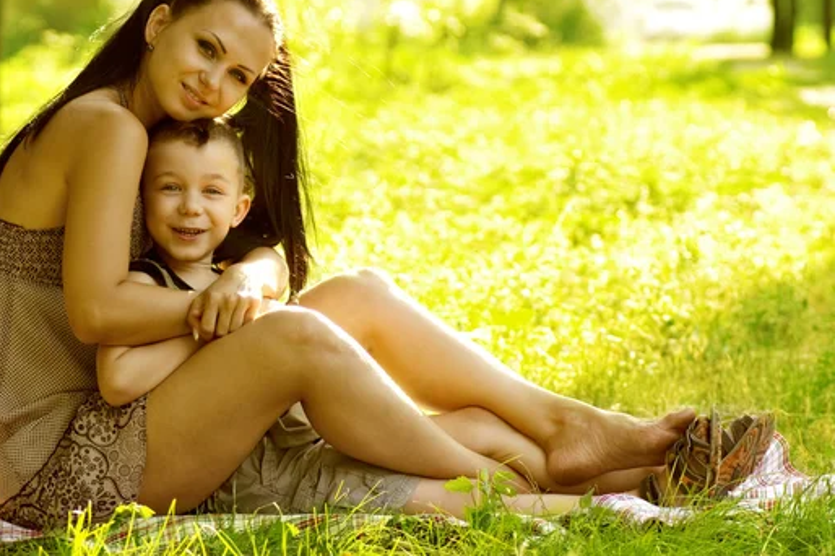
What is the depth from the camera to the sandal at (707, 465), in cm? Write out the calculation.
Opposite edges: (641, 496), (772, 415)
Physical size parallel to the image plane ≈ 36.2 cm
Size in pixels = √((772 - 641)² + (496 - 415)²) = 154 px
Focal length ≈ 2770 px
Depth = focal length · physical size / size in pixels = 2770 · 36.2 / 154 = 651.1 cm
